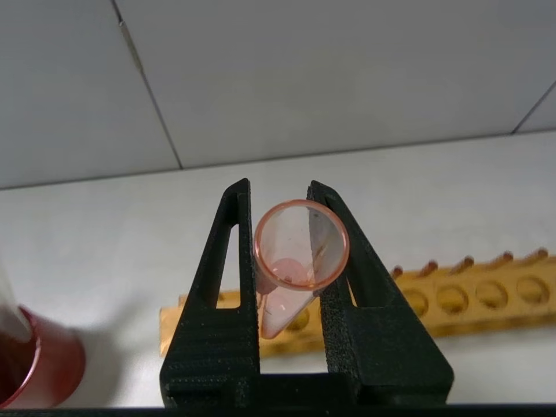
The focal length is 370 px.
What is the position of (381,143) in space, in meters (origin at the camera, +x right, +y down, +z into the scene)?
(0.123, -0.078, 0.457)

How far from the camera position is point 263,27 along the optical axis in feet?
0.975

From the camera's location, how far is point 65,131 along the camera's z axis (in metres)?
0.371

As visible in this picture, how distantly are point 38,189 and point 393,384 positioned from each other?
497 millimetres

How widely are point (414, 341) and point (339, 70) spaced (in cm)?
31.4

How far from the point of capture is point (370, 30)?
0.314 metres

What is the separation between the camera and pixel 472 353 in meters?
0.354

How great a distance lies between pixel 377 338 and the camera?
0.075 m

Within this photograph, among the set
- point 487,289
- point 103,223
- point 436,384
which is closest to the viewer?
point 436,384

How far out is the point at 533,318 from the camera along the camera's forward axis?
13.95 inches

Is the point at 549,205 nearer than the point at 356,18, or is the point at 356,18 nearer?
the point at 356,18

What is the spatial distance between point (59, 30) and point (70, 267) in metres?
0.243

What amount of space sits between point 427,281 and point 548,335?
163 millimetres

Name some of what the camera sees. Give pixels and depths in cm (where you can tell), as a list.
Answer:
- rack [492, 302]: 29.5 cm
- tube [298, 261]

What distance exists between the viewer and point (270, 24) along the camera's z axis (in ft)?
0.971

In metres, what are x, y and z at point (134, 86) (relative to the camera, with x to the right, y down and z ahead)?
(-0.132, -0.112, 0.332)

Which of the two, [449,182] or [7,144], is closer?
[7,144]

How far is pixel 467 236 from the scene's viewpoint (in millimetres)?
408
